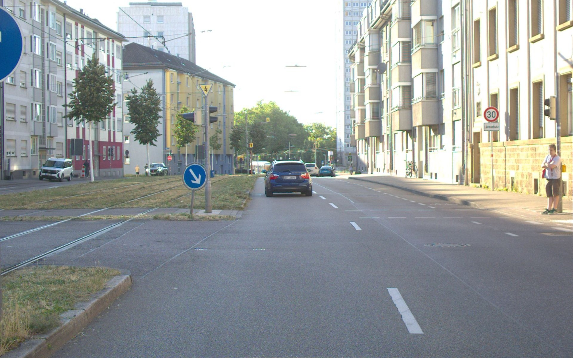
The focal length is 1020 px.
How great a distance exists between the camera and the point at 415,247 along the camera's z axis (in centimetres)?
1705

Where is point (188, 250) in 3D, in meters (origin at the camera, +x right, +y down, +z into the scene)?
(-1.53, 1.19, 16.28)

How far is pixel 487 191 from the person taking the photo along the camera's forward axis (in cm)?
3878

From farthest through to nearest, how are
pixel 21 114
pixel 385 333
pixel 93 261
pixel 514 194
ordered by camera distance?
pixel 21 114 → pixel 514 194 → pixel 93 261 → pixel 385 333

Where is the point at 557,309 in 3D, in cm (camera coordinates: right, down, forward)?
(275, 134, 1032)

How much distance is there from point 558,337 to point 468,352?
3.47 feet

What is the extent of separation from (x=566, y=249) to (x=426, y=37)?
39954 mm

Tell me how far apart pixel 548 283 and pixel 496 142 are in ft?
97.3

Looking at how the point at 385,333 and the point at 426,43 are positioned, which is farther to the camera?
the point at 426,43

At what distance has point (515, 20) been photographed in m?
38.4

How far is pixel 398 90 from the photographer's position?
74.3 metres

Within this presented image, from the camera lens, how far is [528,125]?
1443 inches

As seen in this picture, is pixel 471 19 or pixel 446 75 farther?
pixel 446 75

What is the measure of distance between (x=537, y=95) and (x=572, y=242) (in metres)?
18.3

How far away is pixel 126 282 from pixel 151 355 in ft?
11.4

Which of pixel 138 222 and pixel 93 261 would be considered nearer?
pixel 93 261

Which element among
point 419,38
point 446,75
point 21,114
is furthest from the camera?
point 21,114

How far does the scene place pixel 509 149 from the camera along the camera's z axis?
130 ft

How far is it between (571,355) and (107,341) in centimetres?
373

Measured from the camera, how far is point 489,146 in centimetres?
4273

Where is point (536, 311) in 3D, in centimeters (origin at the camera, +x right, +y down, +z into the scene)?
(254, 136, 1034)

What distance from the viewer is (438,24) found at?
56606 millimetres

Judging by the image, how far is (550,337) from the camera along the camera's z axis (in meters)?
8.72
